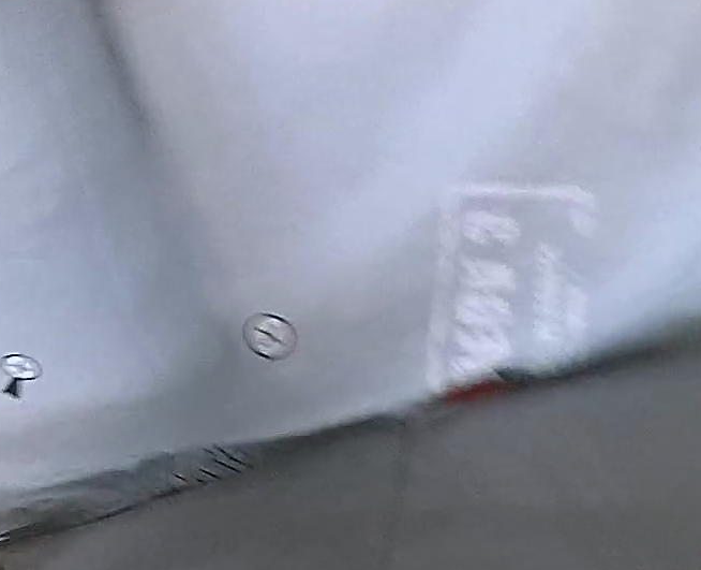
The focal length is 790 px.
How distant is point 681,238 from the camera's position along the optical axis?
16.98 inches

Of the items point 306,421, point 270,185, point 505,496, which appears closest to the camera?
point 505,496

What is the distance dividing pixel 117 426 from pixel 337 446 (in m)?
0.195

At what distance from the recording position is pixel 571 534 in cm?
26.0

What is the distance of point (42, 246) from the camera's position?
1.758ft

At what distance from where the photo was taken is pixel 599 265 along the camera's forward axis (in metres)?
0.436

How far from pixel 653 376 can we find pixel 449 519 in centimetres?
11.3

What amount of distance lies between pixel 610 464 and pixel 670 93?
0.743 feet

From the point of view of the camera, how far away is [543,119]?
429 mm

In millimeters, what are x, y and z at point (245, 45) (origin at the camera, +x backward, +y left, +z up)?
(-451, 65, 141)

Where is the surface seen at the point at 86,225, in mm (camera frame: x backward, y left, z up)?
(-523, 180, 48)

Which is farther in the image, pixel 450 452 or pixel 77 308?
pixel 77 308

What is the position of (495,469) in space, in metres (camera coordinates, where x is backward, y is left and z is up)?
(-0.308, -0.058, -0.074)

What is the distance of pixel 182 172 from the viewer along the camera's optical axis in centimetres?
49.4

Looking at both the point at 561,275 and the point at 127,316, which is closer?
the point at 561,275

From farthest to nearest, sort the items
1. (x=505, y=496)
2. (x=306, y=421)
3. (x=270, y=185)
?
1. (x=270, y=185)
2. (x=306, y=421)
3. (x=505, y=496)

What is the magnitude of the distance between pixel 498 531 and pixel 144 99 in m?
0.343

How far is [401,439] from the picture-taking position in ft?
1.150

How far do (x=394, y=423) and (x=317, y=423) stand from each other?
0.045 m

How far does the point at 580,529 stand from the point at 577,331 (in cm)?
14.1

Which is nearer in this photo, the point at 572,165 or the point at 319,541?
the point at 319,541

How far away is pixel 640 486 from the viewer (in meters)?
0.269

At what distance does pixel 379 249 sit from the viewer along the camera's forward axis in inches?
19.12
